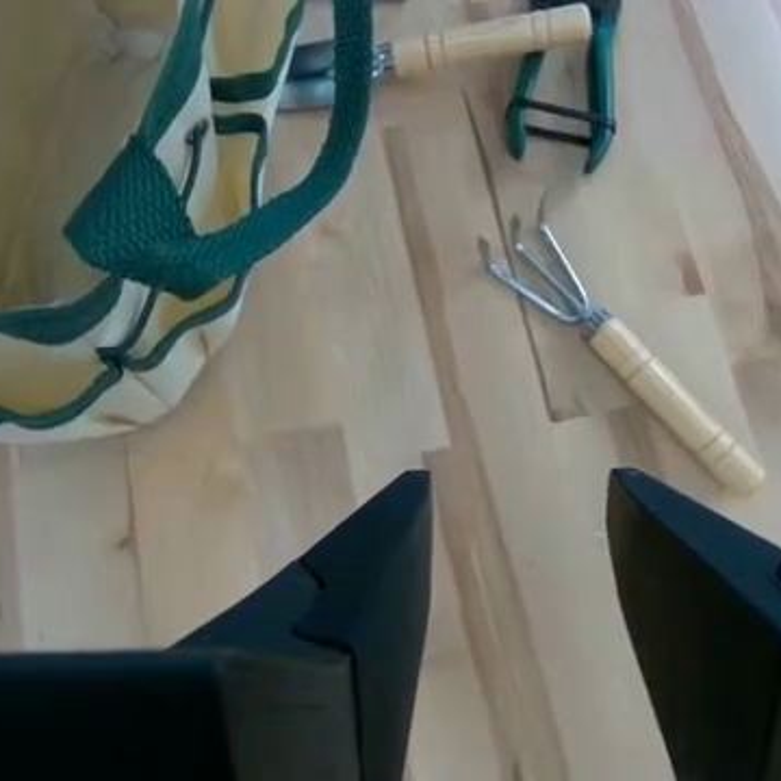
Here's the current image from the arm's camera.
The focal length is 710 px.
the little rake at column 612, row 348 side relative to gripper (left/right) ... Right
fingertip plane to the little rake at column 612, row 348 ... 19.6 centimetres
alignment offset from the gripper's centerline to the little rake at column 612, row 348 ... Right 5.2 centimetres, down 3.7 centimetres
